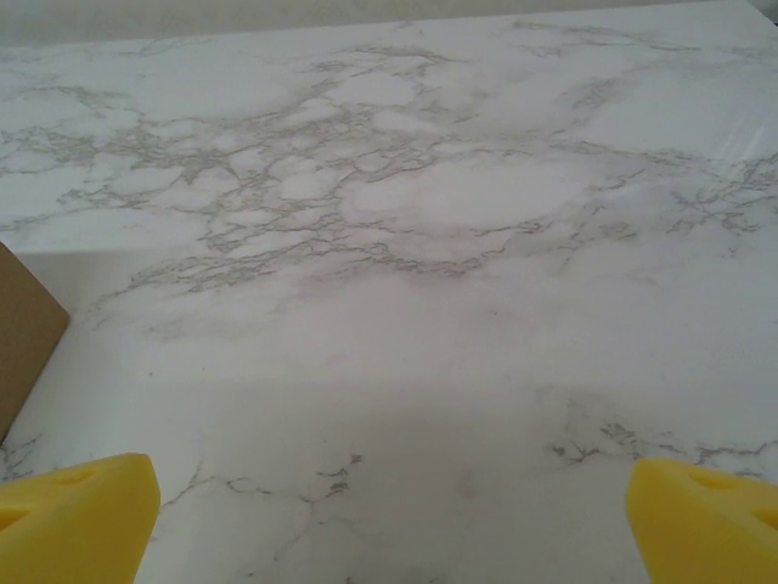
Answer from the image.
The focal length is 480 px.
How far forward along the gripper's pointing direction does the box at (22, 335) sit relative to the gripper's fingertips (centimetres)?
9 centimetres.

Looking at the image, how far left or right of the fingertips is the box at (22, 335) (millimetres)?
141 millimetres to the left.

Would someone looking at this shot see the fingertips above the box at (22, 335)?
No.

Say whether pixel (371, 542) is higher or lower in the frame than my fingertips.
Lower.

